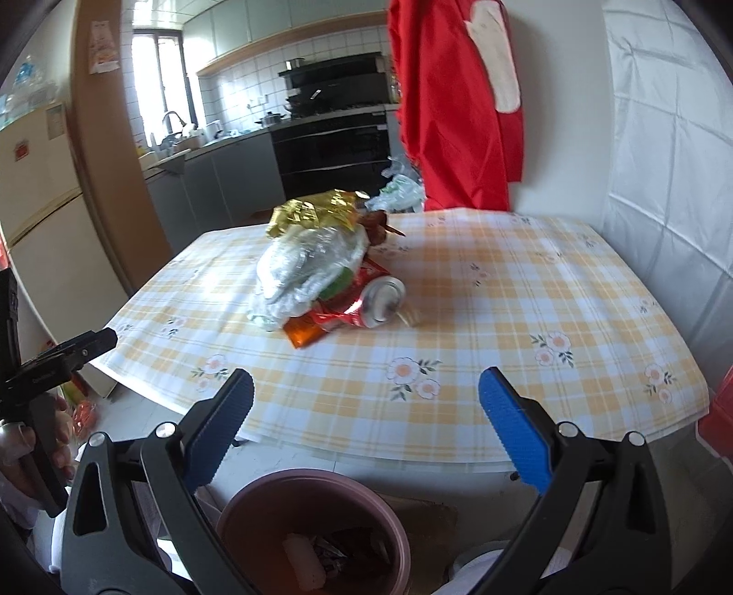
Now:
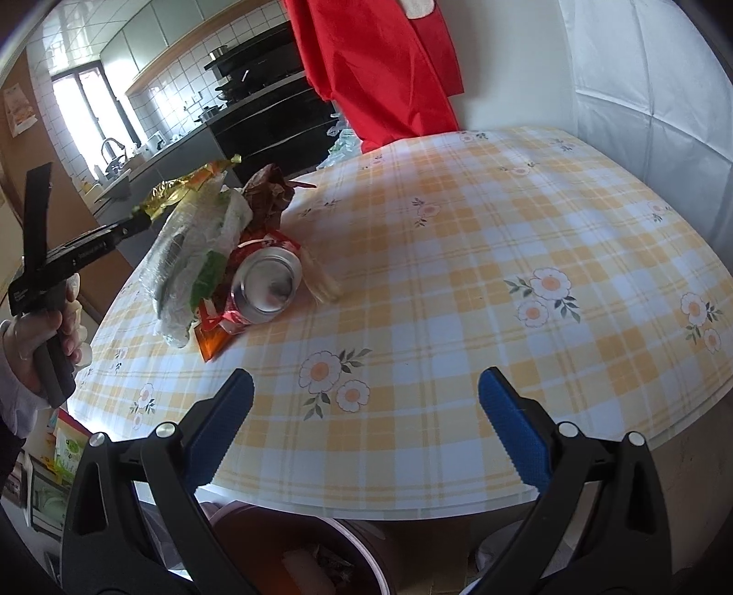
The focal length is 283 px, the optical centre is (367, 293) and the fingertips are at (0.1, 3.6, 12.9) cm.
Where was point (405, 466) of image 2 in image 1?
[462, 435]
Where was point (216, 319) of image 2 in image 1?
[327, 317]
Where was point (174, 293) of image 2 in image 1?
[302, 288]
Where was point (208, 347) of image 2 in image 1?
[298, 337]
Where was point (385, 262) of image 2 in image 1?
[451, 306]
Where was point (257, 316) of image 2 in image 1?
[371, 322]
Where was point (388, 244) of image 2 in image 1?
[453, 294]
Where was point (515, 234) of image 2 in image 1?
[540, 305]
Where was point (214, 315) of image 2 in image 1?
[324, 313]
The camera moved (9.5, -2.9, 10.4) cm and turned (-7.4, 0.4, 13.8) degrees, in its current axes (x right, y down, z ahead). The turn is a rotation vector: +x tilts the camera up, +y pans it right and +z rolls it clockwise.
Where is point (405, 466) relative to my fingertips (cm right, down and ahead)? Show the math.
Match in image 1: (462, 435)
Lens distortion: noticeable, but triangulation still works here
With the camera's turn undone = (462, 435) rotated by (7.4, -0.4, -13.8) degrees = (481, 367)
Parallax in y = 367 - 466 = -99 px
Pixels from centre = 367 - 293 = 74 px
Depth = (focal length * move down - pixels from centre * move ahead) / parallax = (283 * (-2.9) - 74 * 10.4) / (-99) = (-820.7 - 769.6) / (-99) = -1590.3 / (-99) = 16.1 cm
Right of the camera ≈ 2.5 cm
Down from the camera ≈ 11.5 cm
From the fingertips = (right, down, depth) - fingertips = (2.5, 11.5, 16.1) - (0.1, 3.6, 12.9) = (2.4, 7.9, 3.2) cm
Between the fingers? no
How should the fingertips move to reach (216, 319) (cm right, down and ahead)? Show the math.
Match in image 1: (327, 317)
Lens distortion: too large to triangulate
Depth by eye ≈ 23.9 cm
Right of the camera ≈ -14.3 cm
Down from the camera ≈ 2.5 cm
From the fingertips = (right, down, depth) - fingertips = (-14.3, 2.5, 23.9) - (0.1, 3.6, 12.9) = (-14.4, -1.1, 11.0) cm
Between the fingers? no
